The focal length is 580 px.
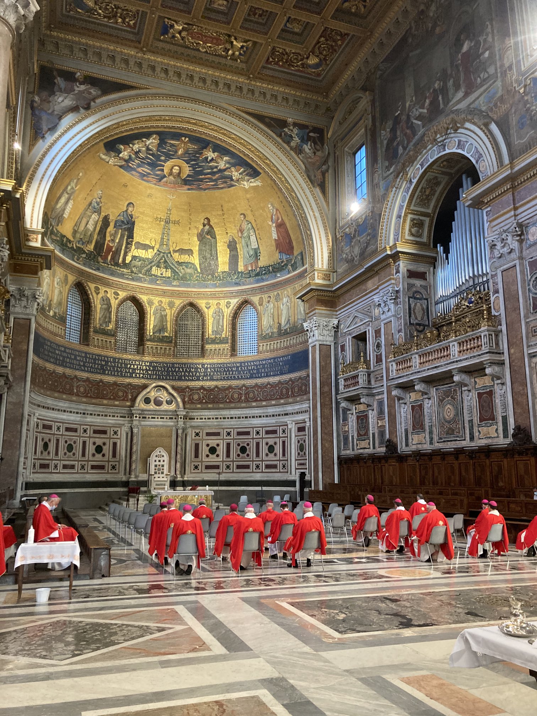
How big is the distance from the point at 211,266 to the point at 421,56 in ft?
52.5

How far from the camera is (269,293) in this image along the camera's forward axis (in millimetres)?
32562

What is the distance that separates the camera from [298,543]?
40.1 ft

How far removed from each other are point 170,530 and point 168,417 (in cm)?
2014

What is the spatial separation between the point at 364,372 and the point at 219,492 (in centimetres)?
1106

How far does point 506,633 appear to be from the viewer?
430 centimetres

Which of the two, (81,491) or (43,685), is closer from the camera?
(43,685)

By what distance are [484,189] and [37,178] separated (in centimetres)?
1766

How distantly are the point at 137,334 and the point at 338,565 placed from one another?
23097 mm

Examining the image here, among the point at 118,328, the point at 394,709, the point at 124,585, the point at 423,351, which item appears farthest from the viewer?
the point at 118,328

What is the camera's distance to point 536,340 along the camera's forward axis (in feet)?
53.1

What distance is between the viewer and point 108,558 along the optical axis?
1100 cm

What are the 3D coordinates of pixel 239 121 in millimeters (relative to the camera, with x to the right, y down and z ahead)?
(-1424, -11614, 28750)

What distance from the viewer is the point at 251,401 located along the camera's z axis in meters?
31.8

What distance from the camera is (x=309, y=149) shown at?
2956 cm

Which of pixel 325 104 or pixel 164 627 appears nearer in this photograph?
pixel 164 627

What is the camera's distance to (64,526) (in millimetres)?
10633

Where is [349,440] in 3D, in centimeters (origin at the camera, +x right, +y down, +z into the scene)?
(362, 370, 2606)

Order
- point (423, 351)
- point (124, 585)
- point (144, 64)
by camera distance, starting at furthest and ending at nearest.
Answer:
point (144, 64), point (423, 351), point (124, 585)

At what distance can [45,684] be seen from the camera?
5.31 metres

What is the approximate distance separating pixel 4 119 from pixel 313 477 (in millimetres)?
18898

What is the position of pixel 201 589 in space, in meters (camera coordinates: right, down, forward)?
(-1.14, 3.95, 9.96)

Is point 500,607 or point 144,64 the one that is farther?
point 144,64
